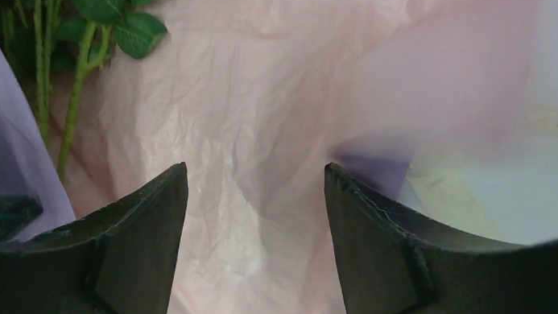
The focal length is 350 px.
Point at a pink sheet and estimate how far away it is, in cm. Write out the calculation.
Pixel: (346, 37)
Opposite edges: (80, 129), (507, 129)
Span in pixels = 507 - 80 = 427 px
True span ~ 25.3 cm
Depth = focal length * true span / span in pixels = 350 * 25.3 / 427 = 20.7 cm
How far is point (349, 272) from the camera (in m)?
0.108
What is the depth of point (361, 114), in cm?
19.3
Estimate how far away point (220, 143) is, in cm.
21.0
